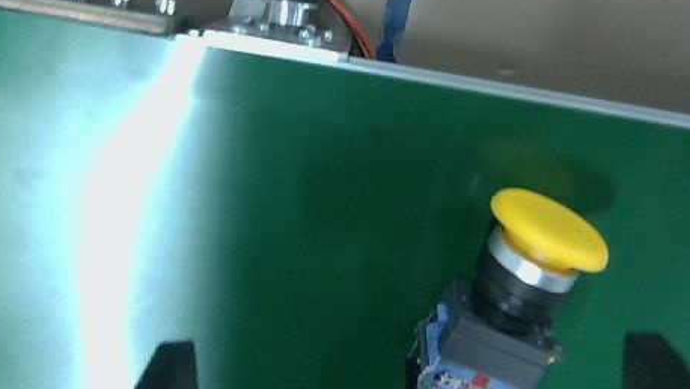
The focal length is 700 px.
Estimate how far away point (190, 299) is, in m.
0.242
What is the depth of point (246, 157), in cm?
23.1
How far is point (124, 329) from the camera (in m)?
0.244
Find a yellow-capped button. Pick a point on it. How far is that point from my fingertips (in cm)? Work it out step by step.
Where the fingertips would meet: at (403, 353), depth ~ 16.0 cm
Yellow-capped button: at (541, 226), depth ~ 21.2 cm
Ahead = object depth - fingertip depth = 21.2 - 16.0 = 5.2 cm
Right of the fingertips ~ 4.6 cm
Down from the fingertips ~ -2.0 cm
Total distance = sqrt(ahead**2 + right**2 + down**2) = sqrt(5.2**2 + 4.6**2 + (-2.0)**2) = 7.2 cm
